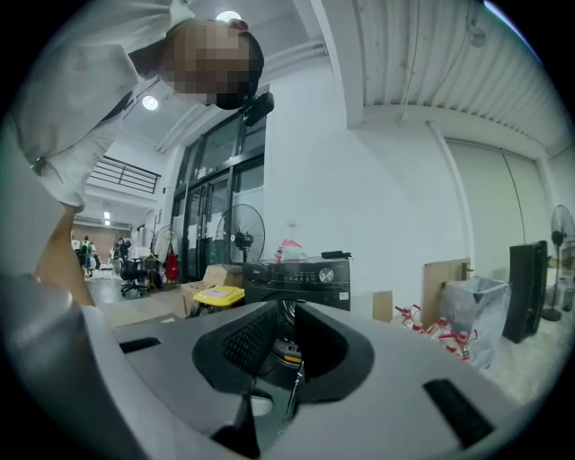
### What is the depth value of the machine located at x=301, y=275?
2.1 ft.

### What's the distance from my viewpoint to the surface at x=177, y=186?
10.9 ft.

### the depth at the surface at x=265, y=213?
5.5 ft.

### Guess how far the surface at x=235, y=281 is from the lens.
5.6 ft.

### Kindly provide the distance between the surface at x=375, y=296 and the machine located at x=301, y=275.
3.1 ft.

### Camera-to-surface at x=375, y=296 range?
3.5 ft.

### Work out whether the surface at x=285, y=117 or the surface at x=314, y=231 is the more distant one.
The surface at x=285, y=117.

